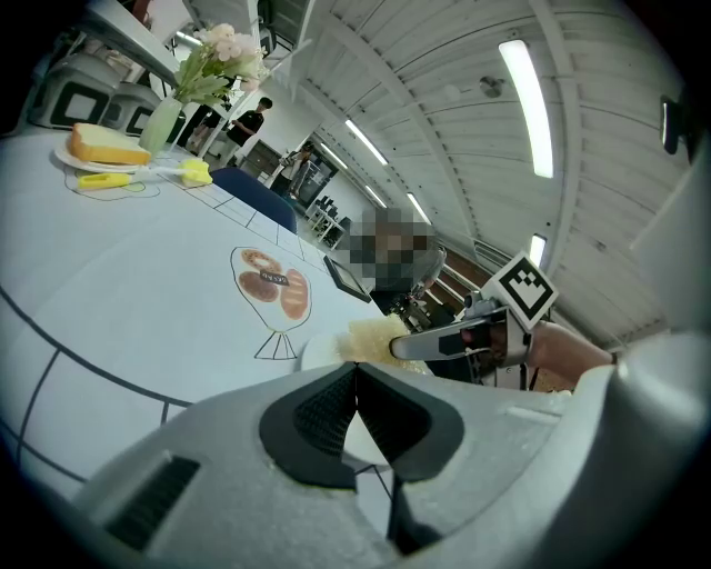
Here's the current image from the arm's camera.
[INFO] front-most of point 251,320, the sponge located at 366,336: Point 251,320.
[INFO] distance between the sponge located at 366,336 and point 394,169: 4.61 metres.
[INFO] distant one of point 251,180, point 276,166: Point 276,166.
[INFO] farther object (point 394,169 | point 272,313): Point 394,169.
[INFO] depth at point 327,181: 4.01 metres.
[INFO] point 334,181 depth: 4.05 metres.
